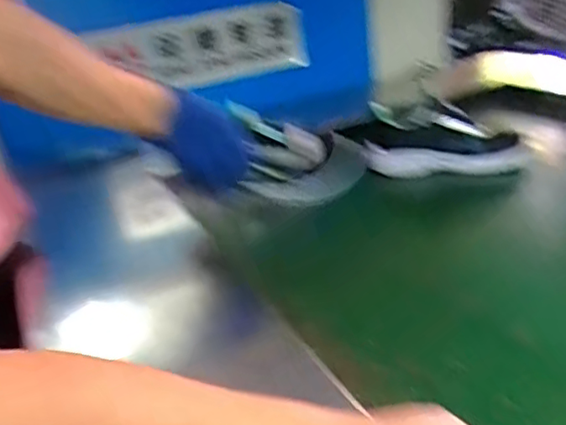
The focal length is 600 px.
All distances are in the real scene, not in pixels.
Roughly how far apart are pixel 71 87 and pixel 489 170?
26.57 inches

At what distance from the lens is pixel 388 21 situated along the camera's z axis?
1462 millimetres

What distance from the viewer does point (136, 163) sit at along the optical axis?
3.870ft

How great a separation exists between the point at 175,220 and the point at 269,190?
24.00 inches

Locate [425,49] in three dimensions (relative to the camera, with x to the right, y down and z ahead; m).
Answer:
(0.353, -0.403, 1.478)

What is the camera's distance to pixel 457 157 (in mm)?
1009

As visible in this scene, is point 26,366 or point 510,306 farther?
point 510,306

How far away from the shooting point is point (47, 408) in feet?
0.929

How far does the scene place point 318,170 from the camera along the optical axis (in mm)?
850

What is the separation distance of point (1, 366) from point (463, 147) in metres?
0.847

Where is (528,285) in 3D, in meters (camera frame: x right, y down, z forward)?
(0.463, 0.138, 1.123)

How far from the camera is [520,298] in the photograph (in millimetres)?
1131

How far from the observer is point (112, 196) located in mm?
1260

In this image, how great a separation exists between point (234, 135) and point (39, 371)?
56.5 centimetres

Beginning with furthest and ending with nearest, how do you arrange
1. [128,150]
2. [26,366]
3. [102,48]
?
[102,48] > [128,150] > [26,366]

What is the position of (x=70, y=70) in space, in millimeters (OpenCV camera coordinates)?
(-243, -162, 682)

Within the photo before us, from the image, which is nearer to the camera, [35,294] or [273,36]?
[35,294]

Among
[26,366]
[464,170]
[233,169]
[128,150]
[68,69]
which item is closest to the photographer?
[26,366]

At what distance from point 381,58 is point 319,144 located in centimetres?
78.5

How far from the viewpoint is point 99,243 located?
1.318m

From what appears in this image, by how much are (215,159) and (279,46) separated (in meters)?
0.631

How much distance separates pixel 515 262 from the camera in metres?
1.117

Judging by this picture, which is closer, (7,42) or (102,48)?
(7,42)
